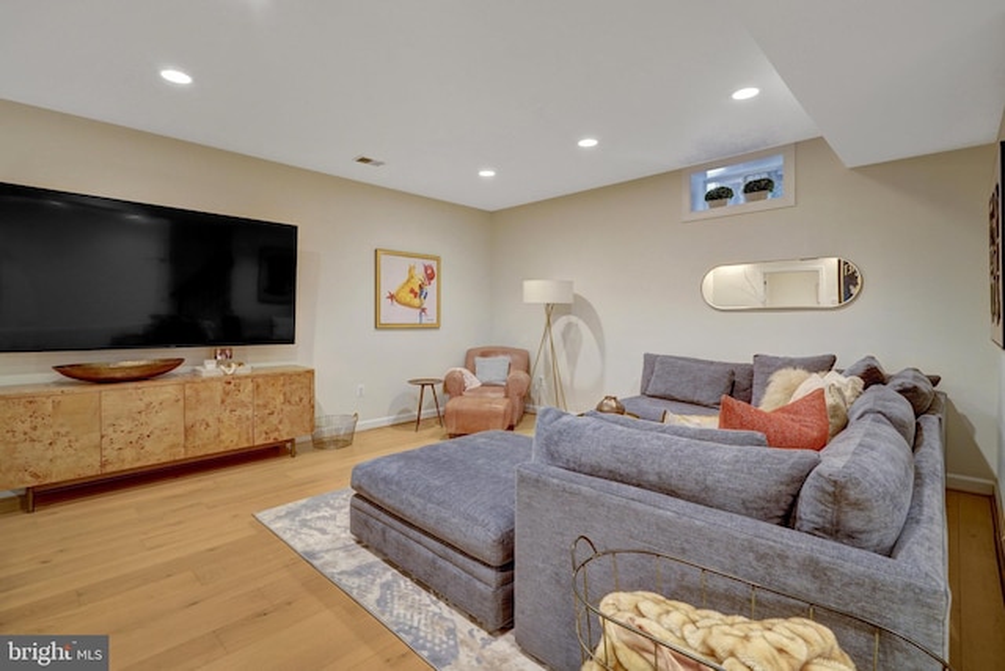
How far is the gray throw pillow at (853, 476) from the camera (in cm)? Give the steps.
Edges: (880, 414), (841, 544)
Physical size ~ 29.3 cm
Apparent size = sqrt((880 - 841)**2 + (544 - 414)**2) = 136 px
Focal length ~ 470 px
Depth = focal length * physical size / apparent size = 470 * 29.3 / 136 = 101.3 cm
